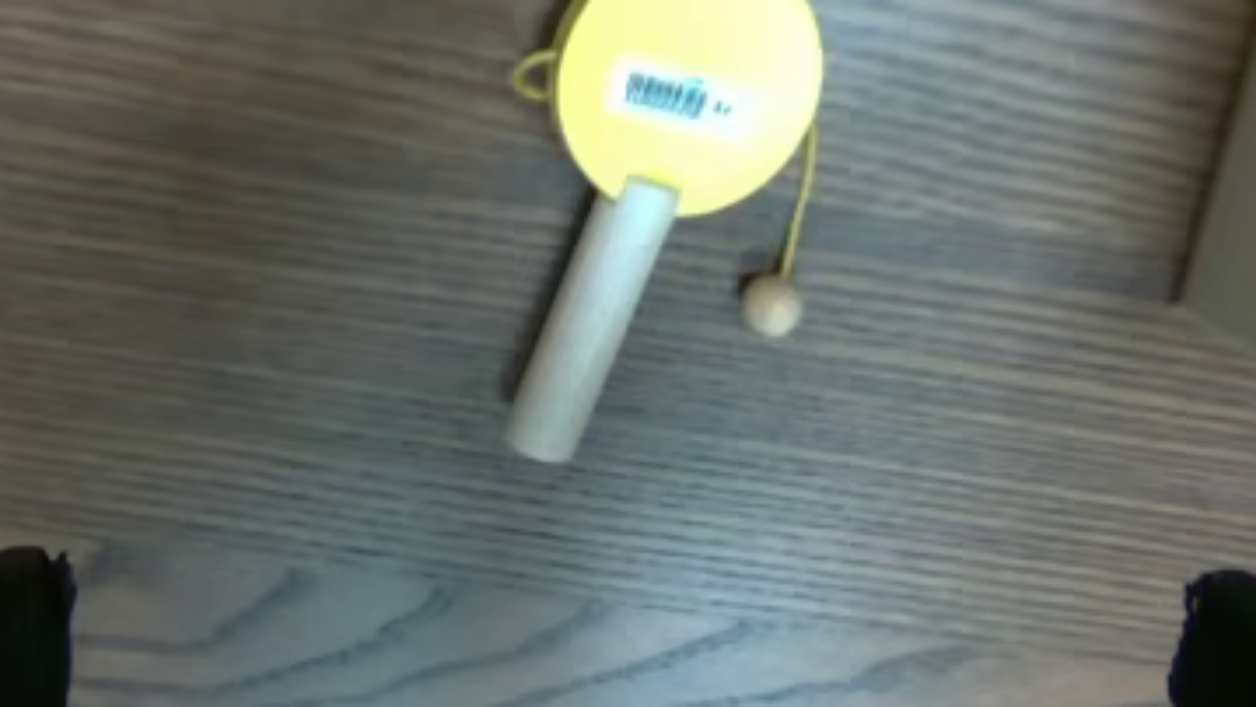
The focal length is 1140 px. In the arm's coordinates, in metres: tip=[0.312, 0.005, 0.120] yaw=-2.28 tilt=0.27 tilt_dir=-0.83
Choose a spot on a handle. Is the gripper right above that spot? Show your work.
Handle: pixel (631, 222)
Going straight down, the gripper lands at: (606, 269)
Error right in the picture ≈ 0.004 m
Error up in the picture ≈ 0.009 m
Picture right, in the arm's axes = (cos(yaw), sin(yaw)) = (cos(-2.28), sin(-2.28)) = (-0.651, -0.759)
Picture up, in the arm's axes = (-sin(yaw), cos(yaw)) = (0.759, -0.651)
Move = error right × picture right + error up × picture up = 0.004 × (-0.651, -0.759) + 0.009 × (0.759, -0.651) = (0.004, -0.009) m
Goal = tip + move = (0.312, 0.005) + (0.004, -0.009) = (0.316, -0.004) m
Length of the move = √(0.004² + (-0.009)²) = 0.010 m
Lined up (within 0.02 m)? 0.010 < 0.02, so yes
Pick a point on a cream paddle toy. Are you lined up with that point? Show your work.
Cream paddle toy: pixel (683, 61)
Going straight down, the gripper lands at: (606, 269)
Error right in the picture ≈ 0.013 m
Error up in the picture ≈ 0.039 m
Picture right, in the arm's axes = (cos(yaw), sin(yaw)) = (cos(-2.28), sin(-2.28)) = (-0.651, -0.759)
Picture up, in the arm's axes = (-sin(yaw), cos(yaw)) = (0.759, -0.651)
Move = error right × picture right + error up × picture up = 0.013 × (-0.651, -0.759) + 0.039 × (0.759, -0.651) = (0.021, -0.035) m
Goal = tip + move = (0.312, 0.005) + (0.021, -0.035) = (0.333, -0.030) m
Length of the move = √(0.021² + (-0.035)²) = 0.041 m
Lined up (within 0.02 m)? 0.041 ≥ 0.02, so no
